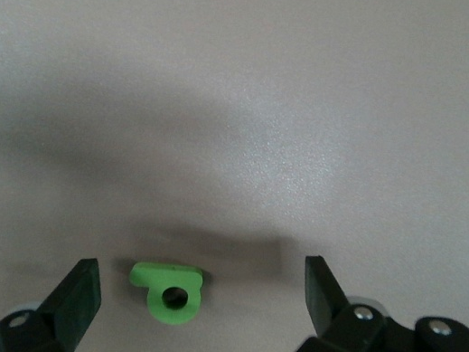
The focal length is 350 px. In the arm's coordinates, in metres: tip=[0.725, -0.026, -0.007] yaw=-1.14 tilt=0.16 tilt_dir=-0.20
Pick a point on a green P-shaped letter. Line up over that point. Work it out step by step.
Green P-shaped letter: pixel (174, 284)
Spot straight below the gripper: (202, 263)
Gap right in the picture ≈ -0.013 m
Gap up in the picture ≈ -0.006 m
Picture right, in the arm's axes = (cos(yaw), sin(yaw)) = (cos(-1.14), sin(-1.14)) = (0.418, -0.909)
Picture up, in the arm's axes = (-sin(yaw), cos(yaw)) = (0.909, 0.418)
Move = gap right × picture right + gap up × picture up = -0.013 × (0.418, -0.909) + (-0.006) × (0.909, 0.418) = (-0.011, 0.009) m
New position = tip + move = (0.725, -0.026) + (-0.011, 0.009) = (0.714, -0.017) m
Distance to move = √((-0.011)² + 0.009²) = 0.014 m
Lined up already (within 0.02 m)? 0.014 < 0.02, so yes
